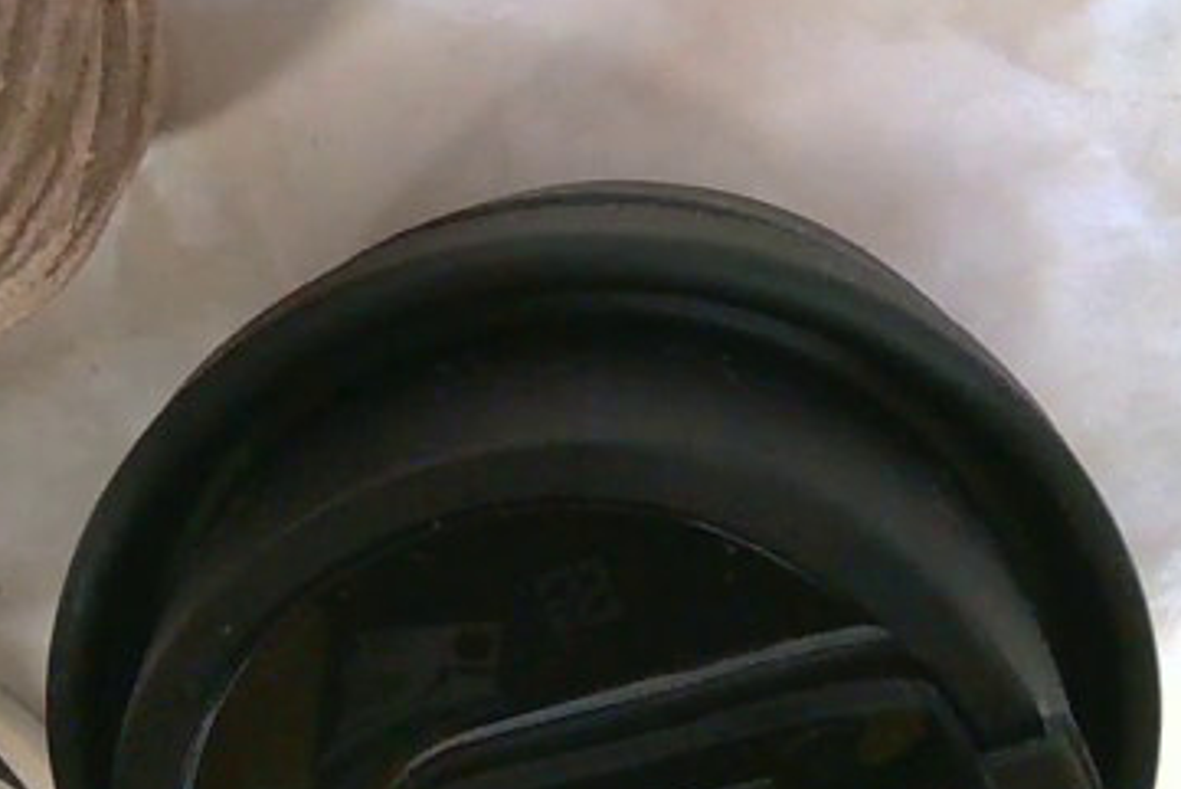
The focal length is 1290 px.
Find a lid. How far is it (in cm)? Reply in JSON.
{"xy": [603, 698], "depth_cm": 8.8}
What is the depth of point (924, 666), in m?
0.085
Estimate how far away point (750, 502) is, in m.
0.082
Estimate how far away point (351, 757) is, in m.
0.090
